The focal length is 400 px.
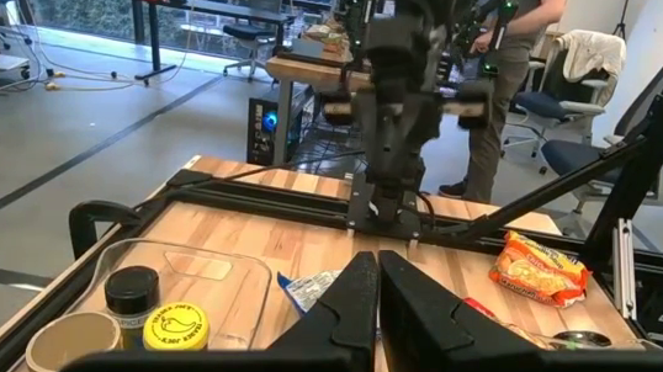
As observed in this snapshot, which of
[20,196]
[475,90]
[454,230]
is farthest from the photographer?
[20,196]

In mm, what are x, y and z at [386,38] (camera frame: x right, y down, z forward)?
(51, -136, 371)

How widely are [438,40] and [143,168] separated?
8.311ft

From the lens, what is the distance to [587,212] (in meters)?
2.596

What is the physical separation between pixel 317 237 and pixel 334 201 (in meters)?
0.097

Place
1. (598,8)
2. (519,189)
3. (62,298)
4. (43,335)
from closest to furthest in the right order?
(43,335) < (62,298) < (519,189) < (598,8)

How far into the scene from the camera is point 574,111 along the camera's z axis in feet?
10.460

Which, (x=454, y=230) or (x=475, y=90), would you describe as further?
(x=454, y=230)

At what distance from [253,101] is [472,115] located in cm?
227.2

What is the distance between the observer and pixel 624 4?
407.8 centimetres

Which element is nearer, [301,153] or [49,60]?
[301,153]

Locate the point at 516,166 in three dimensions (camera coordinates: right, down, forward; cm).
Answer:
(155.6, -15.9, 329.8)

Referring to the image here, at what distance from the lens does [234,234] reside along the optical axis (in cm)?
62.9

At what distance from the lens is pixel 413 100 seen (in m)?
0.389

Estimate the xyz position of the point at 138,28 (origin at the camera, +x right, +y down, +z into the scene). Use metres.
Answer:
(-2.185, -1.780, 4.629)

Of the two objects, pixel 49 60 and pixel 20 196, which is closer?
pixel 20 196

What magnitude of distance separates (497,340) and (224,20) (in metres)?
4.930

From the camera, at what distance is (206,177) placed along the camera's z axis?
74.2 centimetres

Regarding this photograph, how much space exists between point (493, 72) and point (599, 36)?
87.45 inches

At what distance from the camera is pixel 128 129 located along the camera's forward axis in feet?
10.095

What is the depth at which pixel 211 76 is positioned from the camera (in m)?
4.684

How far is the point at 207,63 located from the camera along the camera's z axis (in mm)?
4717

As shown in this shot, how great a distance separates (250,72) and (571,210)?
12.063ft
